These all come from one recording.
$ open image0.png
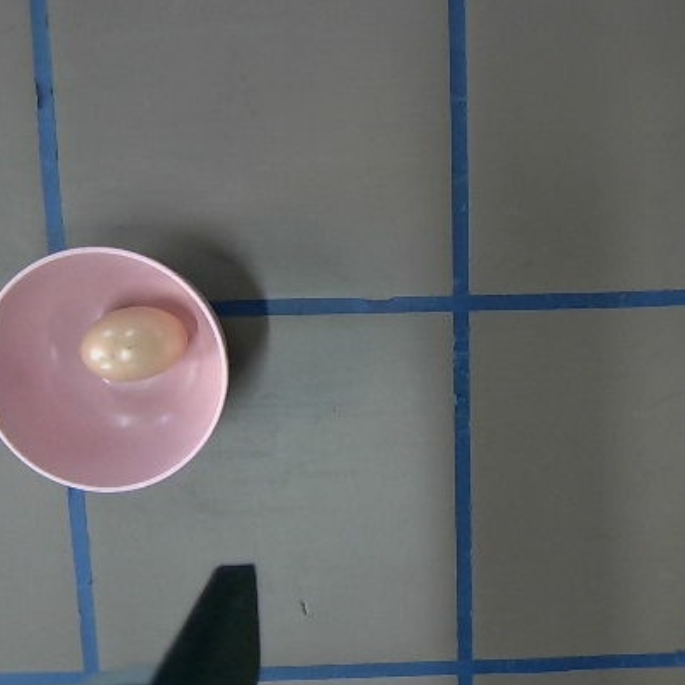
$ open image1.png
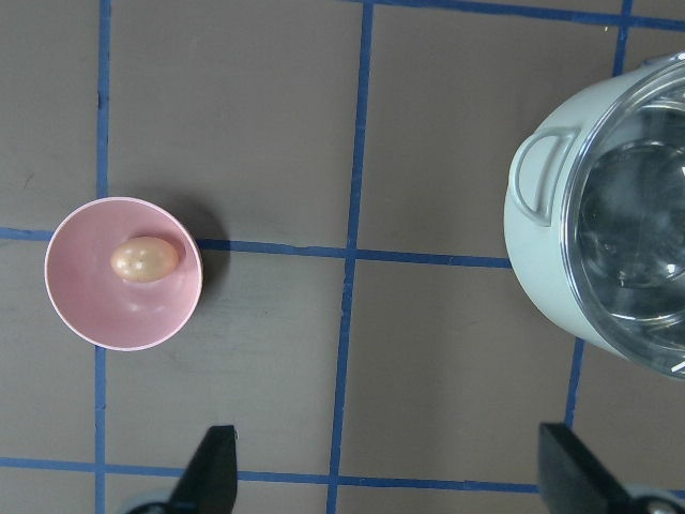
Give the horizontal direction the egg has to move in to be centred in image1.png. Right
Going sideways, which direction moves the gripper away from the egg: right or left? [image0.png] Right
